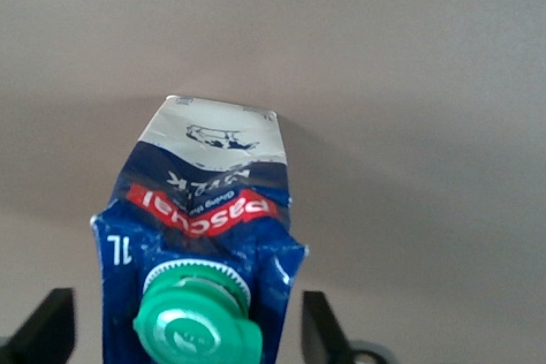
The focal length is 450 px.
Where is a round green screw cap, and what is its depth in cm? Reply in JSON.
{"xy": [194, 327], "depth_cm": 11.5}
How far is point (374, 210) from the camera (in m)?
0.316
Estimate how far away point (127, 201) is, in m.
0.134
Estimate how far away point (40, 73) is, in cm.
30.0
